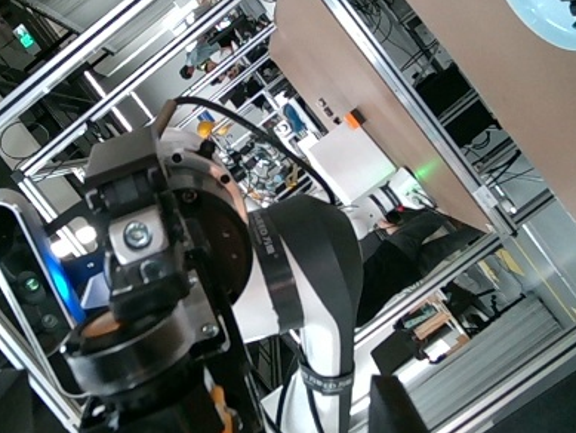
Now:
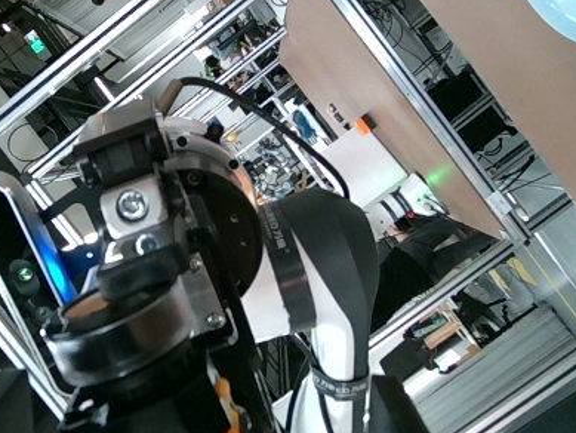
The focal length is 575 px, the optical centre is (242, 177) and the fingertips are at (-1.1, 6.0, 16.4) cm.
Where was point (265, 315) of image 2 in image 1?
[255, 316]
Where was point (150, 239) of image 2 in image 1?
[153, 264]
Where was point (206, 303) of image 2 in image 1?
[201, 315]
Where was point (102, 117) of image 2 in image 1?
[108, 148]
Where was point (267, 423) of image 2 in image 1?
[256, 422]
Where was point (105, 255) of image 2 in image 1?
[113, 276]
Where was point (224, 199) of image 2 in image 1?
[216, 216]
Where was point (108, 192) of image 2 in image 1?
[116, 222]
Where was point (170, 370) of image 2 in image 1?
[172, 381]
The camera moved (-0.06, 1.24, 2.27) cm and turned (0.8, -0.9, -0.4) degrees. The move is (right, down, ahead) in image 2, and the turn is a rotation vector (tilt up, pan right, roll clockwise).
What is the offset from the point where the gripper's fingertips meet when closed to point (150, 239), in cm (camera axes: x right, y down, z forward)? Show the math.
In image 1: (153, 264)
Lens distortion: small
With the camera's turn undone = (153, 264) rotated by (-0.8, 0.9, 0.4) degrees = (161, 271)
Parallax in y = 271 - 239 = 32 px
Pixels from centre = 271 - 177 = 94 px
Depth = (focal length · move down - pixels from centre · move ahead) / parallax = (575 · 1.24 - 94 · 2.27) / 32 = (713 - 213.38) / 32 = 499.62 / 32 = 15.6 cm
Right of the camera = (x - centre x) · depth / focal length = (150 - 242) · 15.6 / 575 = -2.5 cm
Down from the camera = (y - centre y) · depth / focal length = (239 - 177) · 15.6 / 575 = 1.7 cm
From the fingertips = (right, down, depth) - fingertips = (-2.5, 1.7, 15.6) - (-1.1, 6.0, 16.4) = (-1.4, -4.3, -0.8) cm
Between the fingers? no
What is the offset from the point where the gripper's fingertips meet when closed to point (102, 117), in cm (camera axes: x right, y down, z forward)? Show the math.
In image 1: (108, 148)
Lens distortion: small
With the camera's turn undone = (108, 148) rotated by (-0.8, 0.9, 0.4) degrees = (118, 155)
Parallax in y = 155 - 117 = 38 px
Pixels from centre = 155 - 177 = -22 px
Depth = (focal length · move down - pixels from centre · move ahead) / parallax = (575 · 1.24 - (-22) · 2.27) / 38 = (713 - (-49.94)) / 38 = 762.94 / 38 = 20.1 cm
Right of the camera = (x - centre x) · depth / focal length = (102 - 242) · 20.1 / 575 = -4.9 cm
Down from the camera = (y - centre y) · depth / focal length = (117 - 177) · 20.1 / 575 = -2.1 cm
From the fingertips = (right, down, depth) - fingertips = (-4.9, -2.1, 20.1) - (-1.1, 6.0, 16.4) = (-3.8, -8.1, 3.7) cm
Between the fingers? no
